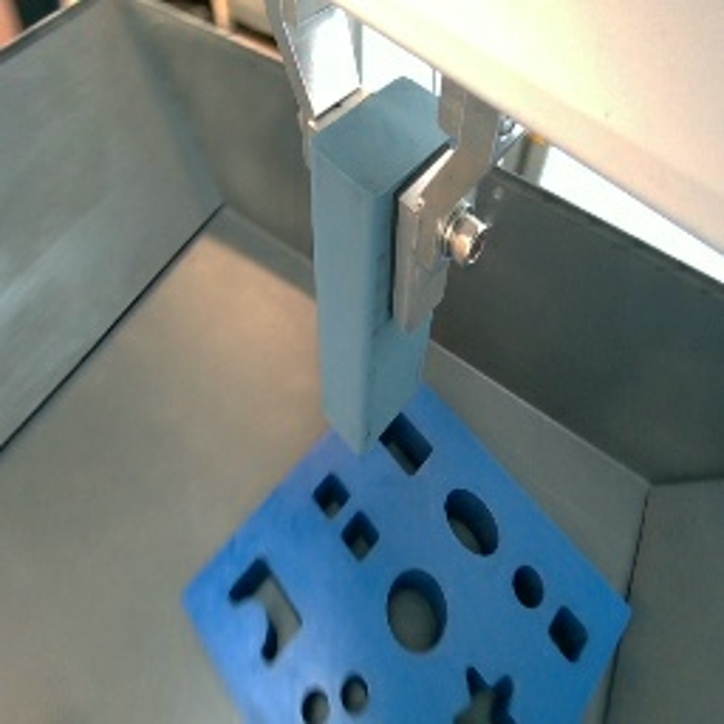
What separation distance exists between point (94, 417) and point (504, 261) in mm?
401

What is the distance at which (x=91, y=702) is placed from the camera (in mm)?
326

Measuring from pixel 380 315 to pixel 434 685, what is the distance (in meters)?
0.231

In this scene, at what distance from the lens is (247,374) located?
1.465 feet

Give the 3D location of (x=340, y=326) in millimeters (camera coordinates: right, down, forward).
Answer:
(-4, -9, 149)

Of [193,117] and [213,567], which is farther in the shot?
[193,117]

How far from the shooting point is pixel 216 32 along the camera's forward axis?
0.430m

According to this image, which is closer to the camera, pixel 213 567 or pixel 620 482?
pixel 213 567

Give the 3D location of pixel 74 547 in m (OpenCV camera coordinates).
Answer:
(-0.238, 0.119, 0.373)

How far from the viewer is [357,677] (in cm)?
29.7

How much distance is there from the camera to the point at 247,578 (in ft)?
1.075

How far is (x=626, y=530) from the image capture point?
15.07 inches

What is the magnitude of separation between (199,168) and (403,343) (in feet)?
1.487

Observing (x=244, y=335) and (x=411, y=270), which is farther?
(x=244, y=335)

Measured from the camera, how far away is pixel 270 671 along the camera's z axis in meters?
0.291

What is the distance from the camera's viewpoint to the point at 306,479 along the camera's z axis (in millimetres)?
349

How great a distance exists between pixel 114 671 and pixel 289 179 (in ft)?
1.218

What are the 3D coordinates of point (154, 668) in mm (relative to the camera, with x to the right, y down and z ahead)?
(-153, 177, 335)

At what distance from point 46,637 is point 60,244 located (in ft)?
0.890

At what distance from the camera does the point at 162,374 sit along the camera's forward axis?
0.446 m

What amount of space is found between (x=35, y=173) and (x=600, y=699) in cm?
59.3

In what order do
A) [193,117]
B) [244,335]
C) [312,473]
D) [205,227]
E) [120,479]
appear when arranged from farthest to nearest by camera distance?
[205,227] > [193,117] > [244,335] > [120,479] > [312,473]

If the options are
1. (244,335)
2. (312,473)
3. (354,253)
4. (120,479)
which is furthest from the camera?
(244,335)
